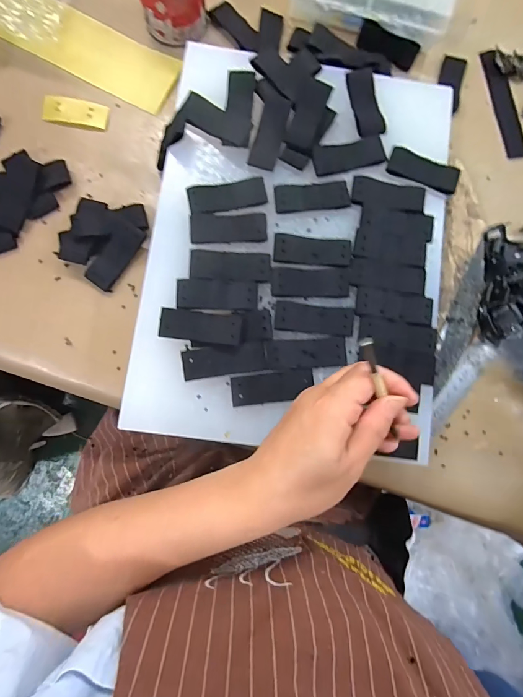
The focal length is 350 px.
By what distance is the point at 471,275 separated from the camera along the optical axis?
33.9cm

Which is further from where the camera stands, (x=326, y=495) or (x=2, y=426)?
(x=2, y=426)

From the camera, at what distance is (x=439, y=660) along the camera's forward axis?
0.207m

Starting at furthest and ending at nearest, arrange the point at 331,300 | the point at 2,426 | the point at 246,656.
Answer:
1. the point at 2,426
2. the point at 331,300
3. the point at 246,656

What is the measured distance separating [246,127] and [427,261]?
0.203 m

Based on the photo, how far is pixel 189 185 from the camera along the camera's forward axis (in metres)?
0.305

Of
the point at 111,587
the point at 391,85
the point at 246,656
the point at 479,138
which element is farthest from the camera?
the point at 479,138

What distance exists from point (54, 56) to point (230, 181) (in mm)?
239

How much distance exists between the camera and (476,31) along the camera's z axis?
1.311 feet

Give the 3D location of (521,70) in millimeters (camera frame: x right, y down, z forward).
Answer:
(292, -313, 391)

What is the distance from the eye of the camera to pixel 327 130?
0.322m

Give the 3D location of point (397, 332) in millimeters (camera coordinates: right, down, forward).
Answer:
(116, -14, 297)

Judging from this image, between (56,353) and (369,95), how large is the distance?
0.376 m

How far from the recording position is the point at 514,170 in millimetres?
372

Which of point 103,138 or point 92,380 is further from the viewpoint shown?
point 103,138

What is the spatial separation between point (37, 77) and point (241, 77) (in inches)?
8.36

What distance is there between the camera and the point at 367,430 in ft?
0.706

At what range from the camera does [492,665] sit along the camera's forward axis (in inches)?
35.81

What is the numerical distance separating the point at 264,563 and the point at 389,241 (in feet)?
0.911

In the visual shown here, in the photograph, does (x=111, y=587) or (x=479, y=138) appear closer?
(x=111, y=587)

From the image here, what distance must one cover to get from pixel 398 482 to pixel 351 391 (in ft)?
0.497

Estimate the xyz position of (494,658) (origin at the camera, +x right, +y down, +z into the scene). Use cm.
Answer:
(61.4, 82.0, 91.8)

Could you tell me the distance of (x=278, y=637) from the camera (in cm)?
18.6
